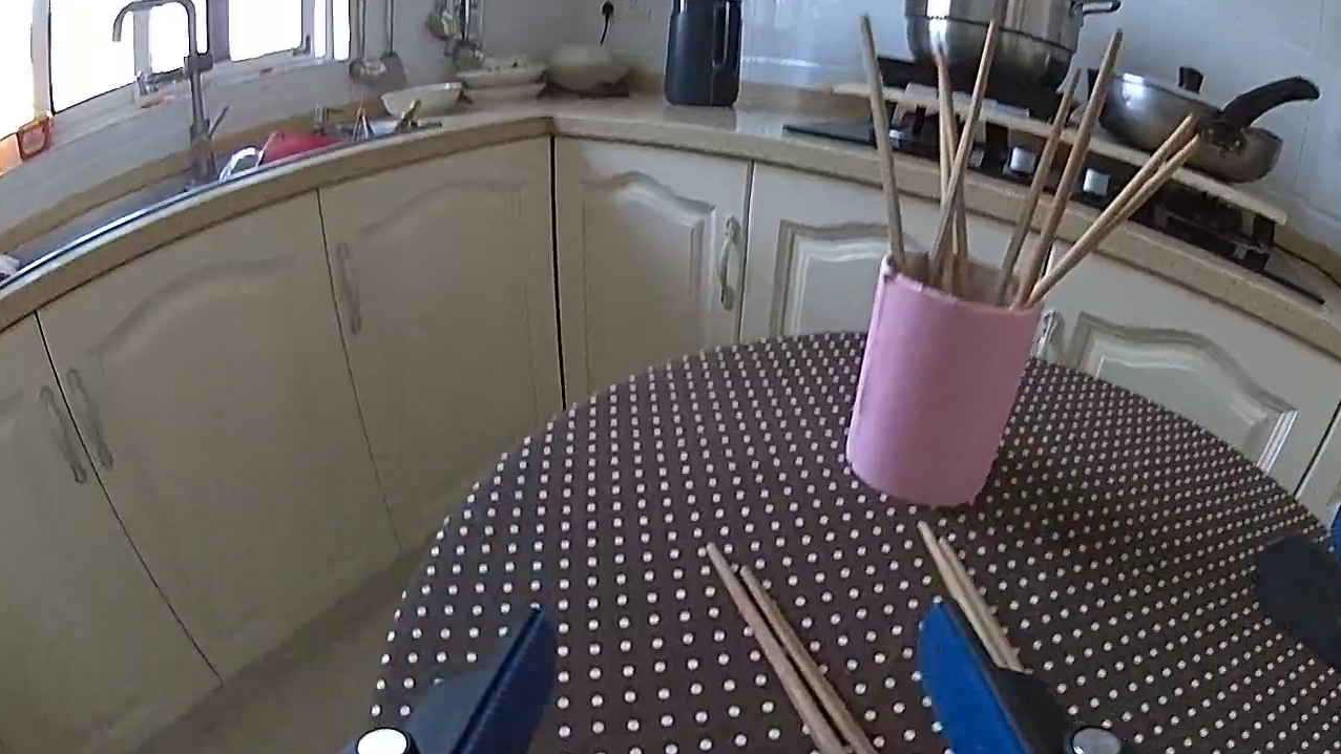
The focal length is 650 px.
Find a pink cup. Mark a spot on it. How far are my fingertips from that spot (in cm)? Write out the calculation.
Where the fingertips would meet: pixel (735, 617), depth ≈ 13.1 cm
Pink cup: pixel (942, 360), depth ≈ 27.9 cm
Ahead = object depth - fingertip depth = 27.9 - 13.1 = 14.8 cm
Right of the fingertips ≈ 9.3 cm
Down from the fingertips ≈ -7.4 cm
Total distance = √(ahead² + right² + down²) = √(14.8² + 9.3² + (-7.4)²) = 19.0 cm
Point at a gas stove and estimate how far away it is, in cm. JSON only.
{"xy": [1006, 151], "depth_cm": 81.6}
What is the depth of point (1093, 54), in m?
0.972
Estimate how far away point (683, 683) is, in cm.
24.1
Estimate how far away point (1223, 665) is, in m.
0.242
